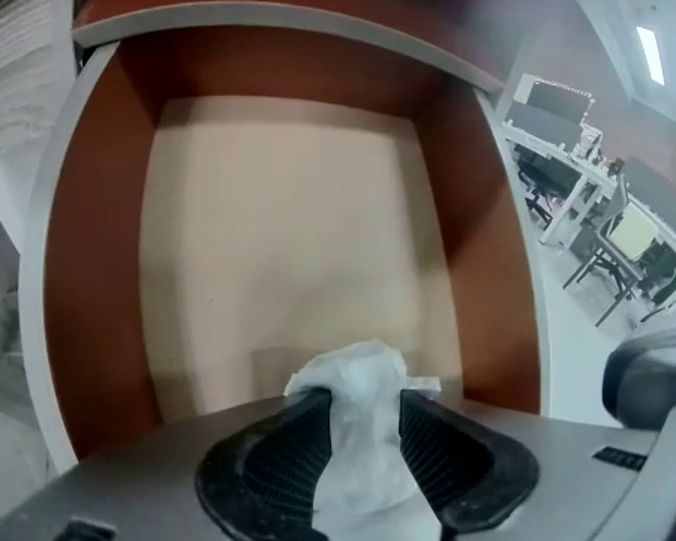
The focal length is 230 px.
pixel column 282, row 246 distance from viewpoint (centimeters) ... 12.7
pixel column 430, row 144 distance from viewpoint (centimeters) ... 15.2
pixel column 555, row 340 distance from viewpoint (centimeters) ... 97.5
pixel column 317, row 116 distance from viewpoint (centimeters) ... 14.4
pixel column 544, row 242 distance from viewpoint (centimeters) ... 150.5
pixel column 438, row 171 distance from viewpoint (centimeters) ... 14.9
